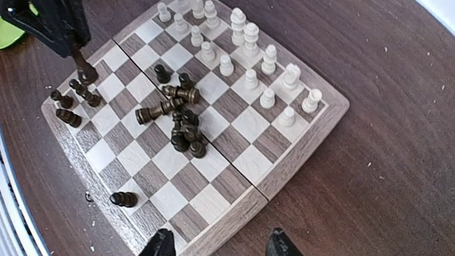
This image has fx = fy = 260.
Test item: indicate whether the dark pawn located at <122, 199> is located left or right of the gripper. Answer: Left
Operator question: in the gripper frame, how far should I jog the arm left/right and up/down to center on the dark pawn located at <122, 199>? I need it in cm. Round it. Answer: Left by 9 centimeters, then down by 8 centimeters
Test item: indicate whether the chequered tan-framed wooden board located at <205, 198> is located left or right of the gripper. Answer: Left
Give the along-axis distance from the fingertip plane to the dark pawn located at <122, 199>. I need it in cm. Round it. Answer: 10 centimeters
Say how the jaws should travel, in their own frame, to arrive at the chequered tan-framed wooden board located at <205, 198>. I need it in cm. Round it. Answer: Left by 1 centimeter, then down by 10 centimeters, then forward by 12 centimeters
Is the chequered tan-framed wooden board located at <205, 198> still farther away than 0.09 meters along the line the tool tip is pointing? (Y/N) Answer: Y
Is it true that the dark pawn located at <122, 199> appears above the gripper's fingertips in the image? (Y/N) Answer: Y
